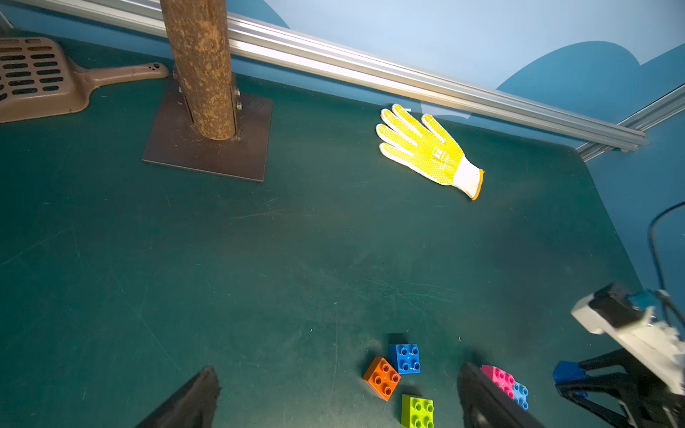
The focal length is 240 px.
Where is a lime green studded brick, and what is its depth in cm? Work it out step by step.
Pixel: (417, 407)
Opposite edges: (402, 411), (433, 411)
Size in pixels = 433 - 402 = 31 px
Real size: about 3.7 cm
Depth = focal length * real size / size in pixels = 240 * 3.7 / 31 = 28.6 cm
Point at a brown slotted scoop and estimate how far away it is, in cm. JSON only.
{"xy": [65, 85], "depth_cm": 28.1}
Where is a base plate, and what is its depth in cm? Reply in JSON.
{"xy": [177, 147], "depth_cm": 31.2}
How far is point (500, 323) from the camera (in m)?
0.374
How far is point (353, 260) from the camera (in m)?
0.334
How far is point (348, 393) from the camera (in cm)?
27.8
